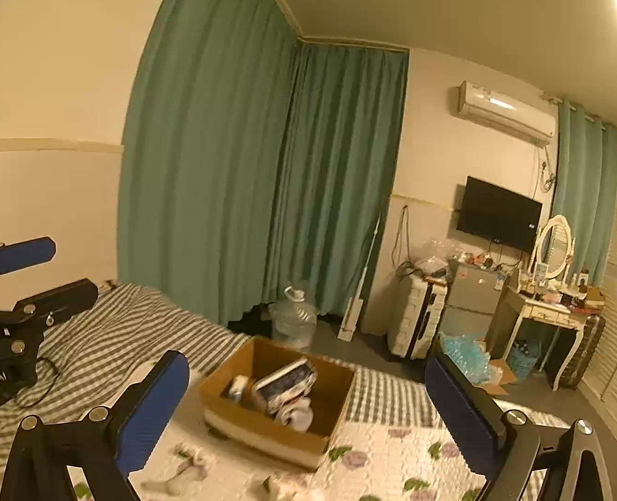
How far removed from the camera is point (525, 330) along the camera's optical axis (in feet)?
5.853

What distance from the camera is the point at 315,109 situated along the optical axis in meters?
2.192

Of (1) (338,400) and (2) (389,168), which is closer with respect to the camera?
(1) (338,400)

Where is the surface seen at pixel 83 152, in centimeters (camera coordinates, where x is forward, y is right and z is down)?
(60.7, -64.6, -29.9)

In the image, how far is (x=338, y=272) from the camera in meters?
2.351

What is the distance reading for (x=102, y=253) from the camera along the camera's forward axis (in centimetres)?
76.2

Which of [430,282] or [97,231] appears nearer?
[97,231]

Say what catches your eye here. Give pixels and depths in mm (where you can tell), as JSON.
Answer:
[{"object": "water jug", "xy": [293, 315]}, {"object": "small white plush", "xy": [174, 487], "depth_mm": 283}, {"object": "floral quilt", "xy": [401, 480], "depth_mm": 346}, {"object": "cardboard box", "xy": [262, 429], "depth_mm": 361}]

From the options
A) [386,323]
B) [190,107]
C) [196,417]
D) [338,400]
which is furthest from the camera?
[386,323]

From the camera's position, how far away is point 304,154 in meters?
2.265

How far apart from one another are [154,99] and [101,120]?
12.42 inches

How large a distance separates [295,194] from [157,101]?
1.502 m

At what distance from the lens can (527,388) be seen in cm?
150.2

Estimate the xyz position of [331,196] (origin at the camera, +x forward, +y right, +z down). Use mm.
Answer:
(2282, 184, -433)

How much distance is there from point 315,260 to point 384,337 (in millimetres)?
861

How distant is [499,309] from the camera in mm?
1851

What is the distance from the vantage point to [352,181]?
2.220 m

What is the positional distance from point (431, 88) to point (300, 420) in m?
2.411
